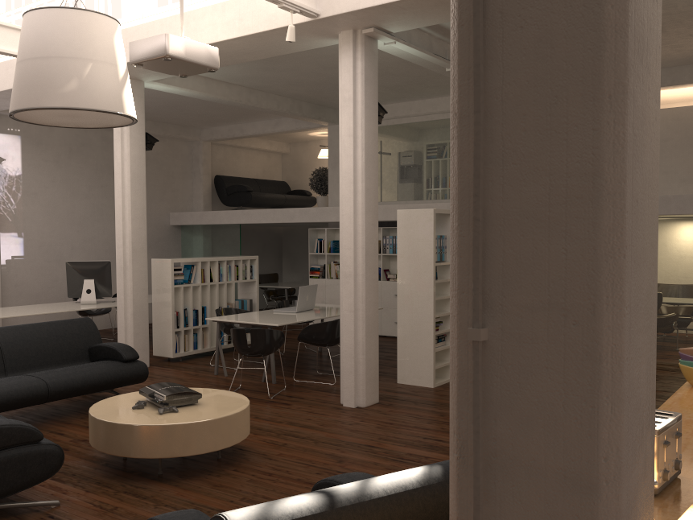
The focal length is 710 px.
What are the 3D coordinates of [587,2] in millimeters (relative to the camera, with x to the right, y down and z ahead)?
(511, -547, 1540)

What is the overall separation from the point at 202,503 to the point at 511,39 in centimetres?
541

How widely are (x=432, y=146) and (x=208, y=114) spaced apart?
18.6 ft

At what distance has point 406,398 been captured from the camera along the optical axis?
33.1 ft

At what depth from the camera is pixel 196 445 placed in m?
6.64

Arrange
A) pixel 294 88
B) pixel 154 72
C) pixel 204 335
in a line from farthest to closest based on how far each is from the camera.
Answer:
1. pixel 294 88
2. pixel 204 335
3. pixel 154 72

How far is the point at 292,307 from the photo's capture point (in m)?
13.2

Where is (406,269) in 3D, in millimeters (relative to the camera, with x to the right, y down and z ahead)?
(914, 143, 11000)

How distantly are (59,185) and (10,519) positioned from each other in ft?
40.3

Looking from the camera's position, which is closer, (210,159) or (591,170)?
(591,170)

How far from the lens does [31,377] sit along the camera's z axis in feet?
28.2

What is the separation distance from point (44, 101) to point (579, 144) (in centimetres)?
703

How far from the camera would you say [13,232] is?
15745 mm

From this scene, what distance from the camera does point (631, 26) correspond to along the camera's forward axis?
5.08 feet

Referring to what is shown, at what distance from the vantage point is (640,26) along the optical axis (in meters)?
1.61

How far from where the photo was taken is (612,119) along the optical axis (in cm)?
153

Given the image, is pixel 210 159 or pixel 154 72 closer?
pixel 154 72

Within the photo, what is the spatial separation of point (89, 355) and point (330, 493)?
7.76 meters

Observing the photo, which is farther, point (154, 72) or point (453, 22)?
point (154, 72)

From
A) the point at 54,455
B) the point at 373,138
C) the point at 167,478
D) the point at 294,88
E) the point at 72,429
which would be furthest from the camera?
the point at 294,88

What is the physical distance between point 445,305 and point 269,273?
1236 centimetres

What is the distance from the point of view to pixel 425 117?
16124 mm

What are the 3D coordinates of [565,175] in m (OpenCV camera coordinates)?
(0.48, -0.19, 1.57)
